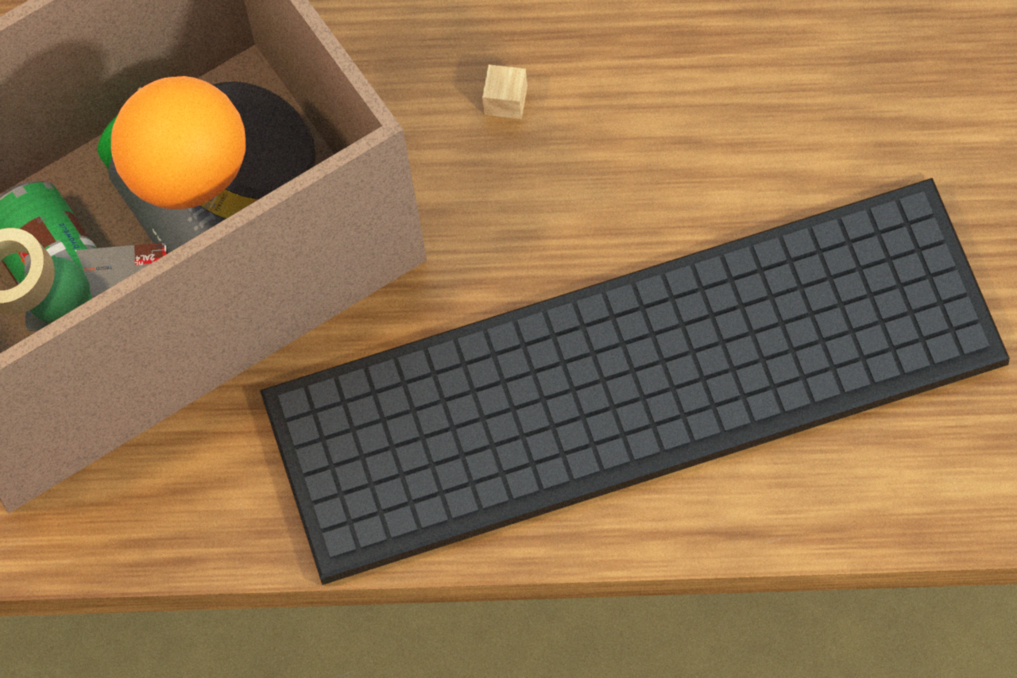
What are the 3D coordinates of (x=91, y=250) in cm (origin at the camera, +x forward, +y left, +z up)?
(209.9, 25.3, 5.4)

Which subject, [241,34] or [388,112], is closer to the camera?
[388,112]

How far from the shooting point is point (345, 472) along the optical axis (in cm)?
206.6

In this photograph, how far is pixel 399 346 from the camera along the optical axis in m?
2.104

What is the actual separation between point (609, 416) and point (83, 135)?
38.7 cm

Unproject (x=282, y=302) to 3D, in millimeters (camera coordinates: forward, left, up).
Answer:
(2074, 136, 22)

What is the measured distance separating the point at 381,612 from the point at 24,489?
2.399 ft

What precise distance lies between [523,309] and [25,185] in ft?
1.031

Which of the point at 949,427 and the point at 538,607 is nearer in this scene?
the point at 949,427

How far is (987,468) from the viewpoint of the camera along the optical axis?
206.1 centimetres

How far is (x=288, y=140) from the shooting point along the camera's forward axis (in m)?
2.087

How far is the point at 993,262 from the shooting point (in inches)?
83.40

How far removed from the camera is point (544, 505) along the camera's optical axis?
2.054 meters

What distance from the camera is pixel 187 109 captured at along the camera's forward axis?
1.984 metres

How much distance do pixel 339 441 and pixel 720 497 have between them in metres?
0.230

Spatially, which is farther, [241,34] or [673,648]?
[673,648]

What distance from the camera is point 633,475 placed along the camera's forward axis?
2.058 m

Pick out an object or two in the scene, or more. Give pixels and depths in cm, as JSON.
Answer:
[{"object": "block", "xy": [504, 91], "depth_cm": 216.2}]
